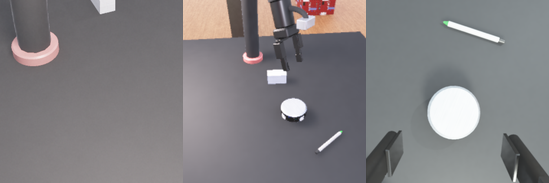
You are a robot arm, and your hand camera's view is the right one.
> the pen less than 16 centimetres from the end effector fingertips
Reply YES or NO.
NO
